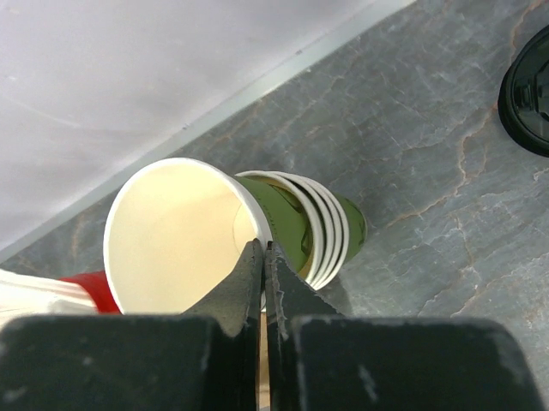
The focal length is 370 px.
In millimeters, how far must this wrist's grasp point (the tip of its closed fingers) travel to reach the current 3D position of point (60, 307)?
220

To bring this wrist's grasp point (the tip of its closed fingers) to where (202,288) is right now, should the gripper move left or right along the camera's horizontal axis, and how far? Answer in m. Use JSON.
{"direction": "left", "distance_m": 0.034}

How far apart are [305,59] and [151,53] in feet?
0.52

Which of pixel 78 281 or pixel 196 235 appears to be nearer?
pixel 196 235

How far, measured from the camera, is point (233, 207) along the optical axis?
20.9 cm

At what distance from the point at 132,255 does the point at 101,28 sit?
0.21m

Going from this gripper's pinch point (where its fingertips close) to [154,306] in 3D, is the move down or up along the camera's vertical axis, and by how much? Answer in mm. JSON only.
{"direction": "down", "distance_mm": 33}

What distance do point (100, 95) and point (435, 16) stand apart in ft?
1.08

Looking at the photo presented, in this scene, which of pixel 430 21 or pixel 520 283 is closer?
pixel 520 283

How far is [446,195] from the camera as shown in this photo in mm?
329

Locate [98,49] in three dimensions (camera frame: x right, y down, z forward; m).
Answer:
(-0.151, -0.134, 0.313)

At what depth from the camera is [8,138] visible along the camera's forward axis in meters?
0.39

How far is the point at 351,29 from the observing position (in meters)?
0.37

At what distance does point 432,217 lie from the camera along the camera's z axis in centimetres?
33.4

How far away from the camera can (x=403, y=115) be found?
13.66 inches

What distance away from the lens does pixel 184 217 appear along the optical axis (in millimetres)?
193

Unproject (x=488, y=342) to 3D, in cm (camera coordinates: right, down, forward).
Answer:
(1.9, 1.2, 3.3)

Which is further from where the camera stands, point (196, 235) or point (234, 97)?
point (234, 97)

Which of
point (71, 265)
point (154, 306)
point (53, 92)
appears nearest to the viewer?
point (154, 306)

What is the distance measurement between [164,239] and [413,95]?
268mm

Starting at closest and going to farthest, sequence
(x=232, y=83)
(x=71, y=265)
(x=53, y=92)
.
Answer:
(x=53, y=92)
(x=232, y=83)
(x=71, y=265)

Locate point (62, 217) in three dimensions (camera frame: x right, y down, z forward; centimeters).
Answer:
(-34.8, 2.0, 59.9)

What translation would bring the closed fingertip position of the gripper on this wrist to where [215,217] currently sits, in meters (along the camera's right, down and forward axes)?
(-0.028, -0.010, 0.055)

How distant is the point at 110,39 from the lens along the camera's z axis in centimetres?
30.8

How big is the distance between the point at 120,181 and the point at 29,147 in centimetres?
13.3

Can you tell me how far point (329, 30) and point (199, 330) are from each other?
405 millimetres

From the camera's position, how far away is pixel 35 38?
0.926 ft
